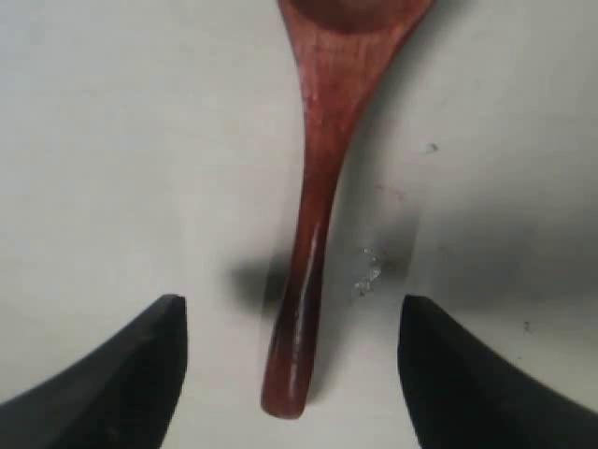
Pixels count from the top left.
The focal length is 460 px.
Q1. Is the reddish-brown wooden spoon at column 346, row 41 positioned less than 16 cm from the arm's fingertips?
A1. yes

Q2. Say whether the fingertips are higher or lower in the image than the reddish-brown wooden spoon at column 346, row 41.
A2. lower

